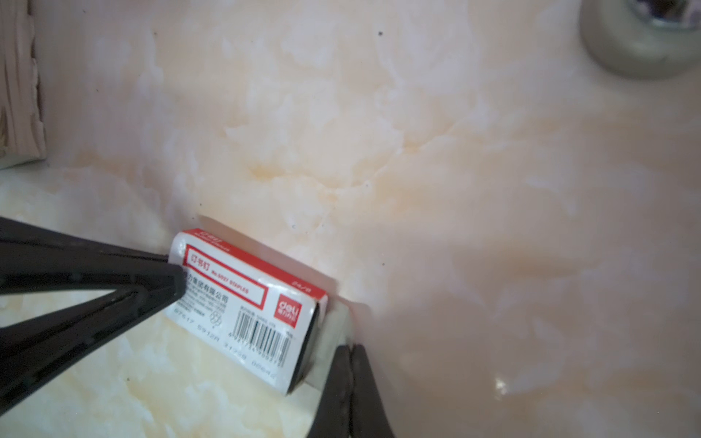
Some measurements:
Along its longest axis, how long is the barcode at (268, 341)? The true length of the barcode at (268, 341), not its pixel size, is 1.0 inches.
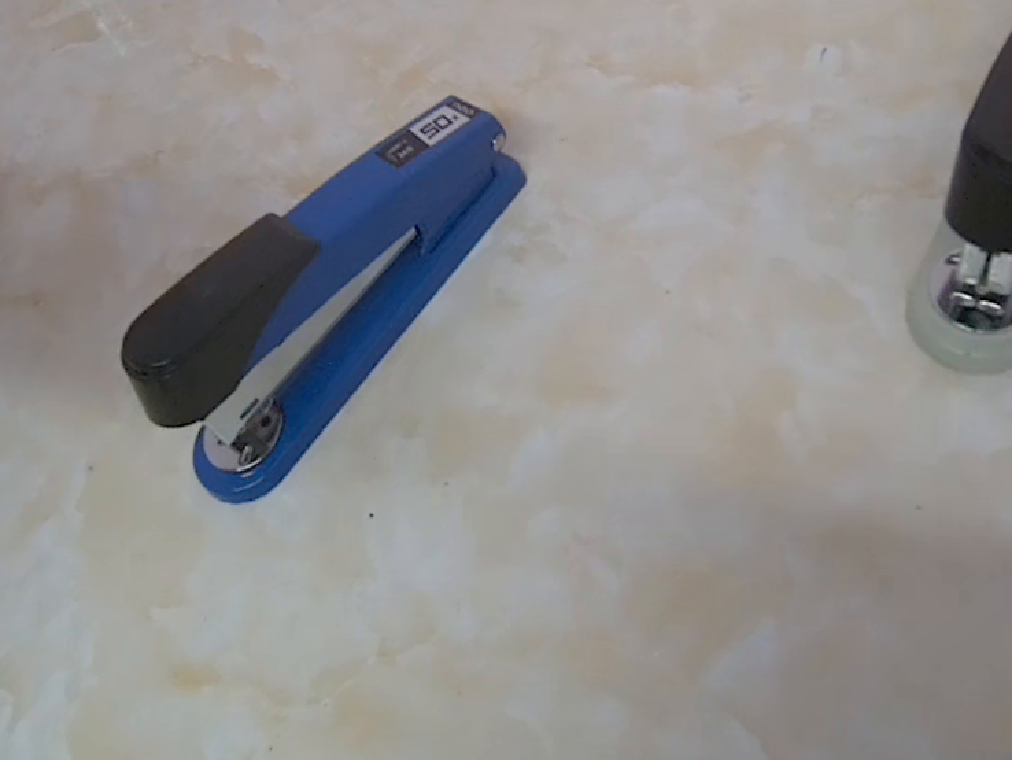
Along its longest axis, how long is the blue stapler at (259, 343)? The true length of the blue stapler at (259, 343), not its pixel size, is 5.5 inches.
